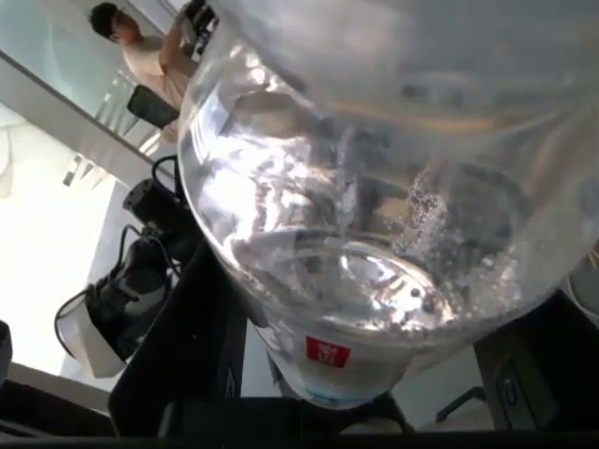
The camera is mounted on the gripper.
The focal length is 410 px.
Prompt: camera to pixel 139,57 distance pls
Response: Estimated at 109 in.

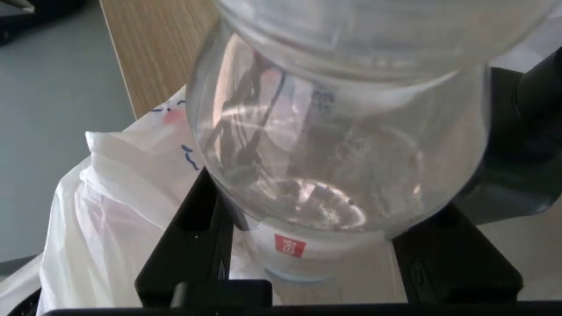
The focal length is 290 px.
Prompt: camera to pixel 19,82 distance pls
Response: Estimated at 41 in.

